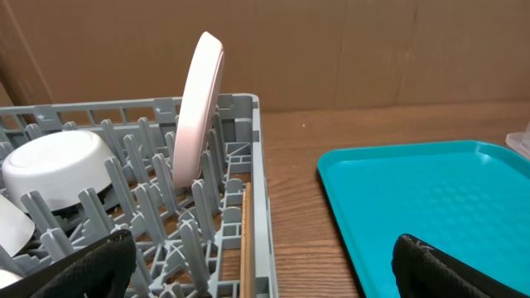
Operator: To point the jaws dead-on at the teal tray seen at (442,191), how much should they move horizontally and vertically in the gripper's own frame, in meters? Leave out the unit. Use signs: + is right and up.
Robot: (0.235, -0.134)
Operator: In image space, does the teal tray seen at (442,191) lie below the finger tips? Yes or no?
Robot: no
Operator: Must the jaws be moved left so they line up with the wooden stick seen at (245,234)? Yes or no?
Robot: yes
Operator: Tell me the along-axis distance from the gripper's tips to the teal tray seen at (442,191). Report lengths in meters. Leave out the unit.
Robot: 0.224
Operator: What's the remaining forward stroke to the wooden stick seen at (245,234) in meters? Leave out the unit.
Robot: 0.136
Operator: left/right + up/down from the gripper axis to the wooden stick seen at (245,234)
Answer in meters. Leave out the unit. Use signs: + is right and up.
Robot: (-0.020, -0.125)
